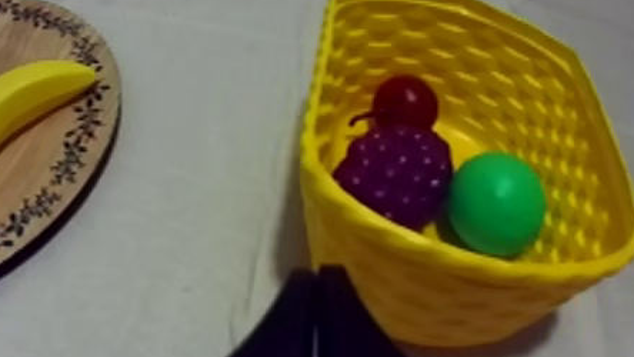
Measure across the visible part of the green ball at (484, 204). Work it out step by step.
True size: about 6.1 cm
Edge pixels: (447, 204), (546, 204)
Size in the image = 546 - 447 = 99 px
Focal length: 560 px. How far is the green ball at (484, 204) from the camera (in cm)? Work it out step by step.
Depth = focal length * true size / size in the image = 560 * 6.1 / 99 = 34.5 cm
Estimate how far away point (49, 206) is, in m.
0.284
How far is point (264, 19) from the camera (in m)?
0.481
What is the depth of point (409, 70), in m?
0.401
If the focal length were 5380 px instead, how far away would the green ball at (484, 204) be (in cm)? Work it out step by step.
Depth = focal length * true size / size in the image = 5380 * 6.1 / 99 = 331.5 cm
